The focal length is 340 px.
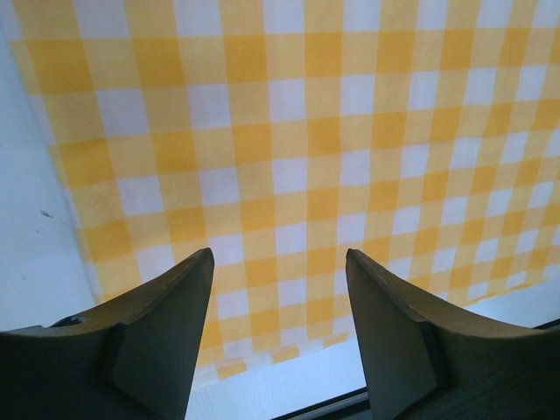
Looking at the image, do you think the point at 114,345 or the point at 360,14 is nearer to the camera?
the point at 114,345

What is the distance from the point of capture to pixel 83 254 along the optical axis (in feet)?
0.729

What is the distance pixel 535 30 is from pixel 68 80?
312 millimetres

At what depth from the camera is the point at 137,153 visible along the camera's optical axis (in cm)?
20.9

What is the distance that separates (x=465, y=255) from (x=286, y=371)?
207 mm

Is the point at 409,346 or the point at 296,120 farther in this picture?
the point at 296,120

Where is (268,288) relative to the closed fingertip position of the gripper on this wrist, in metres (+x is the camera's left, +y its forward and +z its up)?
(0.010, 0.131, -0.042)

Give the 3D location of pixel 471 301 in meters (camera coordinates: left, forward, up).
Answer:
(-0.200, 0.361, -0.091)

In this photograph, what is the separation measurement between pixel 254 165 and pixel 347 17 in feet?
0.358

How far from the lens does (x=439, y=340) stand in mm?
63

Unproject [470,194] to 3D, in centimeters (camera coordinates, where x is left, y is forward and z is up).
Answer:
(-16.4, 29.7, 1.8)

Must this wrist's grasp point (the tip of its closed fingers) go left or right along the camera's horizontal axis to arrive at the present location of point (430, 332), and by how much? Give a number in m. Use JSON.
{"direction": "right", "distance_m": 0.031}

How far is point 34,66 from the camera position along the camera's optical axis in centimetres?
17.7

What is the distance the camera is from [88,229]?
21.8cm

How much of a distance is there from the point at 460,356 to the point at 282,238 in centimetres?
21.1

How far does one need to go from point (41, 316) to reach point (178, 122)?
0.557 feet

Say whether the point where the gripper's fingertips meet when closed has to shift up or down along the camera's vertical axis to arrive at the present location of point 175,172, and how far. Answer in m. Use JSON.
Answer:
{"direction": "up", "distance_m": 0.045}

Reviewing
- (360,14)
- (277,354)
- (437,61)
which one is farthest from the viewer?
(277,354)

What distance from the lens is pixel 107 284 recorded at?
0.776 ft

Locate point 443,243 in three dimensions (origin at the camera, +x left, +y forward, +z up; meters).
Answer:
(-0.147, 0.313, -0.026)

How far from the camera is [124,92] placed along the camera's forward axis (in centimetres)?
19.4

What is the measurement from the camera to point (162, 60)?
19.2 centimetres

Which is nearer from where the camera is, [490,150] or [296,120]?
[296,120]

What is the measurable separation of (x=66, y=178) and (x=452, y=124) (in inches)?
10.63

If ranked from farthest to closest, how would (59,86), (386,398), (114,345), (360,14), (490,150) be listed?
1. (490,150)
2. (360,14)
3. (59,86)
4. (386,398)
5. (114,345)

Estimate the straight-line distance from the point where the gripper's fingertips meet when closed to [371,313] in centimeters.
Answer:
5.3

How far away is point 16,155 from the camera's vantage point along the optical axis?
19.5cm
